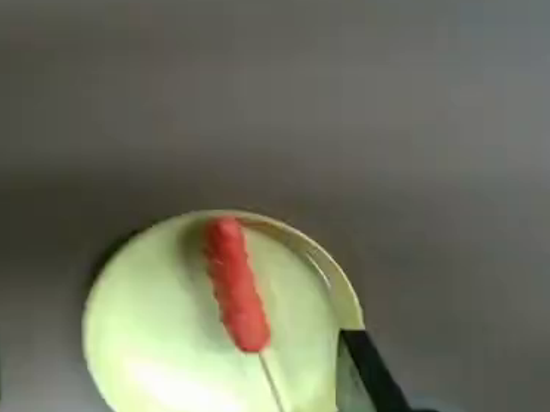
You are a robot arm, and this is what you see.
the sausages @ (x=237, y=285) lateral displacement: right by 2.7 centimetres
fingertips to the sausages @ (x=237, y=285) along approach axis: 19.8 centimetres
